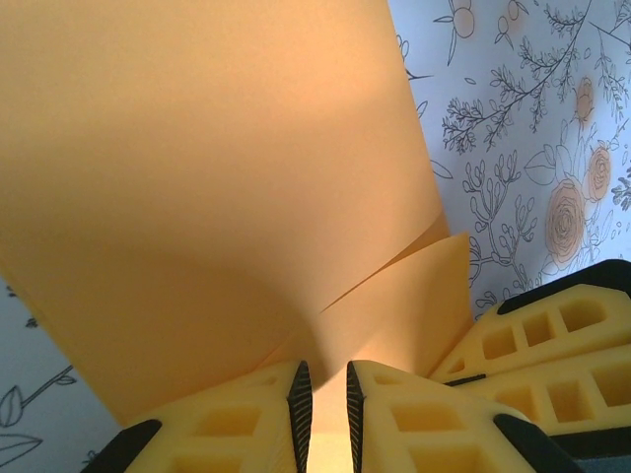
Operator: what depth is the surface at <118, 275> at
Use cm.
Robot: The depth is 7.0 cm.
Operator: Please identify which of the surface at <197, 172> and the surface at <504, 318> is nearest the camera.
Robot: the surface at <197, 172>
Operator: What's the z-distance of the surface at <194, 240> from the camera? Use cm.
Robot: Somewhere near 7.8 cm.
